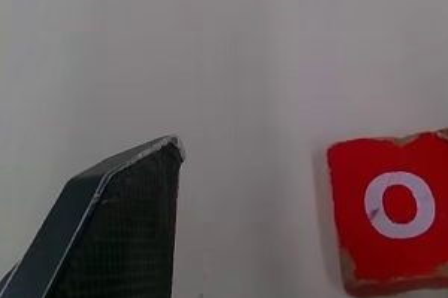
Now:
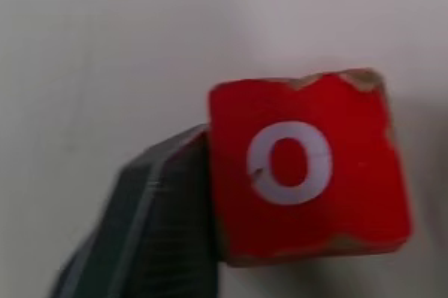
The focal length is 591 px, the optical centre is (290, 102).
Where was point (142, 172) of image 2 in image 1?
on the gripper
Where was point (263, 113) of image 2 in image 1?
moved
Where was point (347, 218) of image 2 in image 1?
moved
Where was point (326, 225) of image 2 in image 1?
moved
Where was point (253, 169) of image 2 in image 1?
moved
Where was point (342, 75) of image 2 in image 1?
moved
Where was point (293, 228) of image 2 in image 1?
moved
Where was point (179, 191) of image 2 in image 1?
on the gripper
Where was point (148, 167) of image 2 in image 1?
on the gripper
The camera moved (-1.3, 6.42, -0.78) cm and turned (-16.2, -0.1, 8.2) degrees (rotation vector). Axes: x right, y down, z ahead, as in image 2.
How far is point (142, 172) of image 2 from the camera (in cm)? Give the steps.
Same point in image 1: it moves with the camera, so can't triangulate
Depth by eye: about 8.3 cm
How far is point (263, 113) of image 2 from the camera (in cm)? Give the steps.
Same point in image 1: it moved, so can't triangulate
Depth by eye: about 9.5 cm
